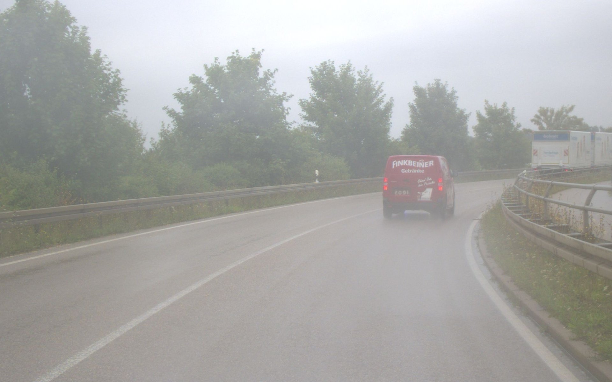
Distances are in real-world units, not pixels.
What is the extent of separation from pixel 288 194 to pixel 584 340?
35959mm

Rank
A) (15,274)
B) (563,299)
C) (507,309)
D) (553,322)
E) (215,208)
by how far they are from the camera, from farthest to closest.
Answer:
1. (215,208)
2. (15,274)
3. (507,309)
4. (563,299)
5. (553,322)

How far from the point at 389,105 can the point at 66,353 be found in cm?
6069

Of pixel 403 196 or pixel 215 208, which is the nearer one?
pixel 403 196

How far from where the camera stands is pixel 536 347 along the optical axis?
9.41 meters

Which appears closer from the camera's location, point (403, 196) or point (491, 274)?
point (491, 274)

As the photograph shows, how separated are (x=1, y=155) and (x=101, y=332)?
21.7m

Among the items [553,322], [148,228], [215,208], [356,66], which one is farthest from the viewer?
[356,66]

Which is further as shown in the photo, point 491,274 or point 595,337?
point 491,274

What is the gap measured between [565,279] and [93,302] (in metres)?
5.65

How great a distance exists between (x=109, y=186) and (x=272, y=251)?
59.6 feet

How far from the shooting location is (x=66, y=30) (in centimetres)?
3144

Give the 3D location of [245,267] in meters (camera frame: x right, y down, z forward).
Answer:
(-0.90, 1.23, 16.88)

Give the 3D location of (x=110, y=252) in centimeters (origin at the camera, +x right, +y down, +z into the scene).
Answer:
(-349, 117, 1966)

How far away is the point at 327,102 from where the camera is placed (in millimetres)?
69449

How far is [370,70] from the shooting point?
67.9 meters

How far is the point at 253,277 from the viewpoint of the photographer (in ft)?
50.7

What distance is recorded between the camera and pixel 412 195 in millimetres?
31450

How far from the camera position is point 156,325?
10.6 m

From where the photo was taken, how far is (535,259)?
15.7 metres

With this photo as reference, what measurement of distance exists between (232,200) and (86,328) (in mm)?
27315

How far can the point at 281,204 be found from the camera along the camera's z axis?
4128cm

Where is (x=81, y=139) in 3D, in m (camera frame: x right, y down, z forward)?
(-6.34, -1.36, 31.07)
